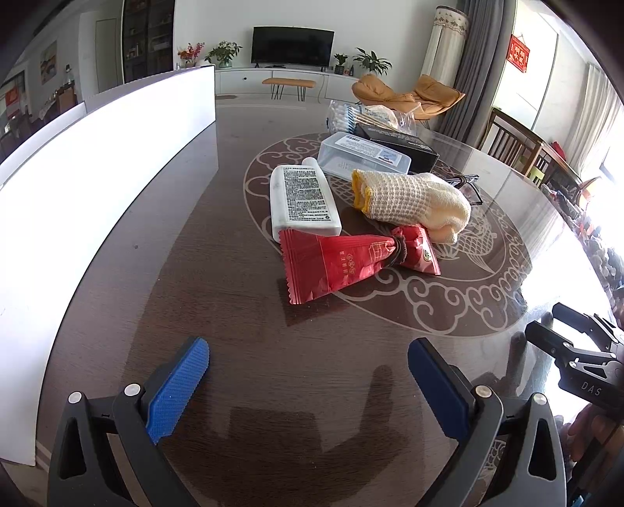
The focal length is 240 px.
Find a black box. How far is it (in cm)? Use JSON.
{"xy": [423, 157], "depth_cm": 25.8}
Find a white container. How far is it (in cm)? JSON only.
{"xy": [302, 199], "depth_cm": 17.6}
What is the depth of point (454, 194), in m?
0.17
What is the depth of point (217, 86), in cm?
200.7
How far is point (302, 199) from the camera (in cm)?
17.6
